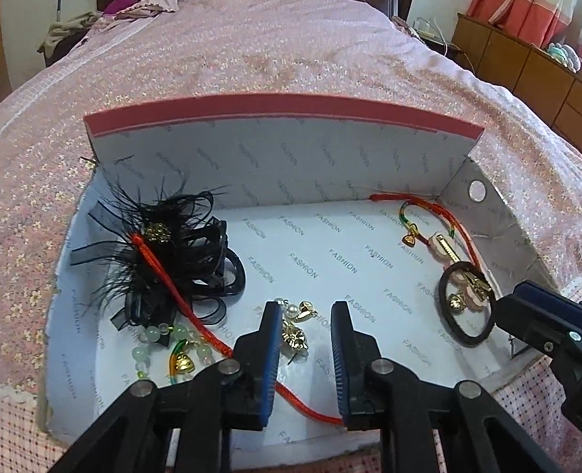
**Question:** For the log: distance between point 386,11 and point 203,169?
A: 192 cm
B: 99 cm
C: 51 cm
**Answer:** A

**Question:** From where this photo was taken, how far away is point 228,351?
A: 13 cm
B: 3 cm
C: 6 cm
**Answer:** A

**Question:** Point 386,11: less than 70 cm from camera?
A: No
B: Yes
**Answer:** A

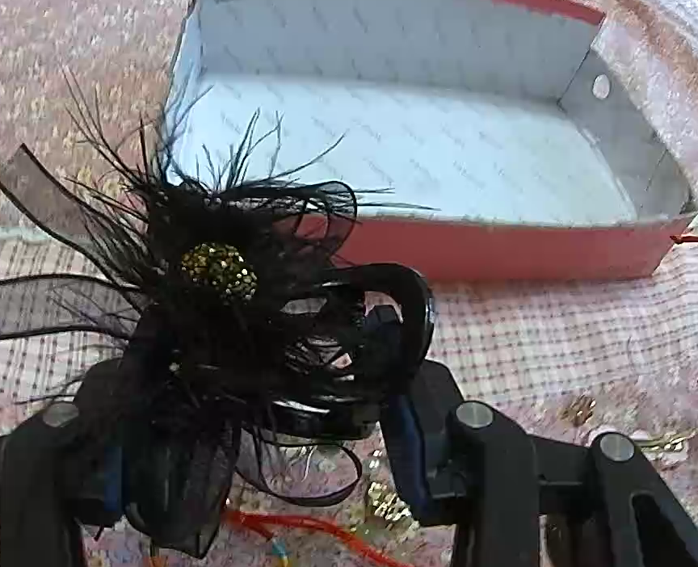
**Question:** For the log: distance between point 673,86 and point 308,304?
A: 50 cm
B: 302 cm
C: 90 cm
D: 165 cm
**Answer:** A

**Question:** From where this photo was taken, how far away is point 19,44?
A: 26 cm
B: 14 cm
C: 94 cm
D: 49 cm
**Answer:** A

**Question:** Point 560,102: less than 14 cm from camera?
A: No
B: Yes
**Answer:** A

